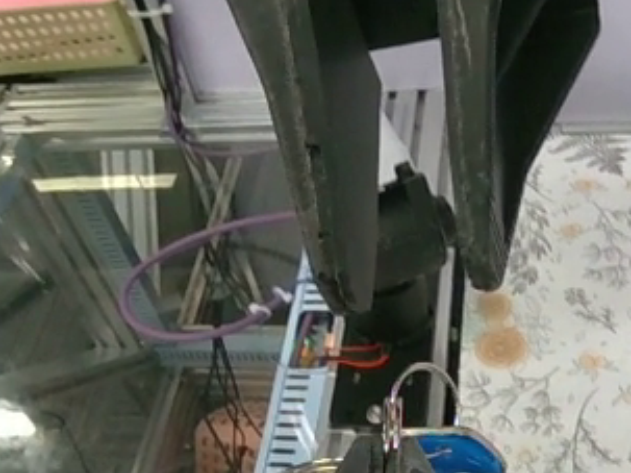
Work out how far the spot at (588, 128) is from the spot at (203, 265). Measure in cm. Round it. 38
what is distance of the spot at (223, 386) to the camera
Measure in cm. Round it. 63
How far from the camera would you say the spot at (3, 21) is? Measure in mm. 969
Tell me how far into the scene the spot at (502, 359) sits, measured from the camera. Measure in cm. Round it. 60
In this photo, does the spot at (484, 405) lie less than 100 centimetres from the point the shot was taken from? yep
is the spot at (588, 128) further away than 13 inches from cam yep
